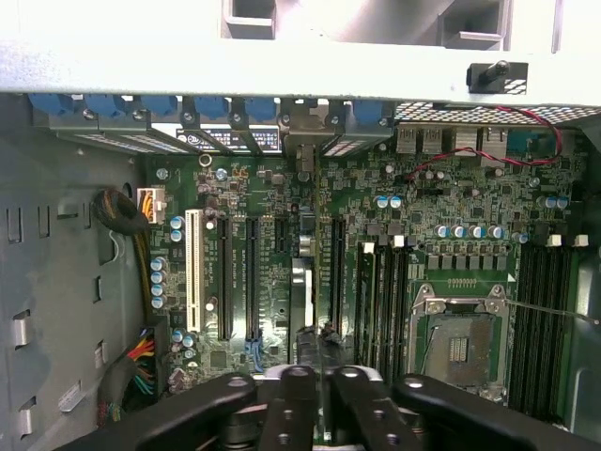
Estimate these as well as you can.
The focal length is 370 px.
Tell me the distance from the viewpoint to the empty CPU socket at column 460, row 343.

About 28.0 centimetres.

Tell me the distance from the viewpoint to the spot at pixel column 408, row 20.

About 26.9 centimetres.

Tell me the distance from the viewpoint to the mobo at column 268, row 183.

About 26.4 centimetres.

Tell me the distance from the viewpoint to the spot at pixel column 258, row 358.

About 27.3 centimetres.

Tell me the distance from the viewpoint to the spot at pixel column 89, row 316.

About 20.1 centimetres.

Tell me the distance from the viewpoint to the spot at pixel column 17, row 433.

About 14.8 centimetres.

